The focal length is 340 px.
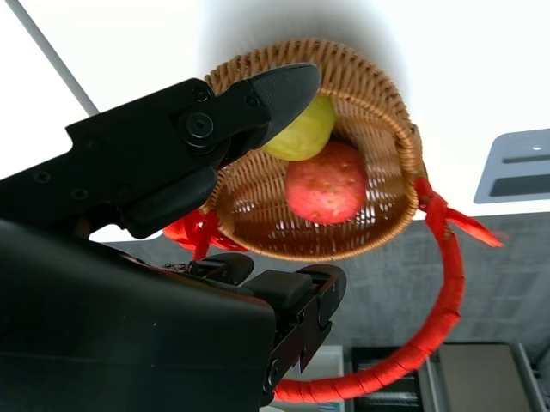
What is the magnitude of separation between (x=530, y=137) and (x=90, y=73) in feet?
1.236

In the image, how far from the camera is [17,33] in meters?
0.236

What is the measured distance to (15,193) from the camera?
0.212ft

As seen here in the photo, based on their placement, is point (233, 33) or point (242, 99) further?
point (233, 33)

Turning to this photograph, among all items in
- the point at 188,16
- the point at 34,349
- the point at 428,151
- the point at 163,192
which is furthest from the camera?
the point at 428,151

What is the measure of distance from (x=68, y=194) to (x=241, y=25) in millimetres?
208

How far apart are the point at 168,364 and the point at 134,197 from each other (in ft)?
0.115

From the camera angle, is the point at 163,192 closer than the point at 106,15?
Yes

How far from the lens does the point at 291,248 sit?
1.051 feet

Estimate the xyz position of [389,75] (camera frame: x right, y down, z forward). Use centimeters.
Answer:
(8.6, -10.2, 25.8)

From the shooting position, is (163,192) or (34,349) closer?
(34,349)

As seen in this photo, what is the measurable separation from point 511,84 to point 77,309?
1.032ft

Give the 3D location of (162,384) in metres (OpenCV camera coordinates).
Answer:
(-0.021, 0.032, 0.062)

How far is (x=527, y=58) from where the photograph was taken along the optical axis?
241 millimetres

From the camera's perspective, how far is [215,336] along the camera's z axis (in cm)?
6.9

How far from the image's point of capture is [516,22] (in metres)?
0.222

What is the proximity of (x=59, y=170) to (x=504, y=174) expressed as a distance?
0.382 metres

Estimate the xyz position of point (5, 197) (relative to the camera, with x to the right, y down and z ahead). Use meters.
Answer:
(-0.052, -0.002, 0.064)

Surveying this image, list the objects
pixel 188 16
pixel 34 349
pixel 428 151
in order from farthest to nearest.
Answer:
pixel 428 151 > pixel 188 16 > pixel 34 349

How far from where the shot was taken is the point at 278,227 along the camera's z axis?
32.3 centimetres

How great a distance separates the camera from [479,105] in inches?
10.79

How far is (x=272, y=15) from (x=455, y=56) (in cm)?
13.4

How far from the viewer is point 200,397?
68 mm
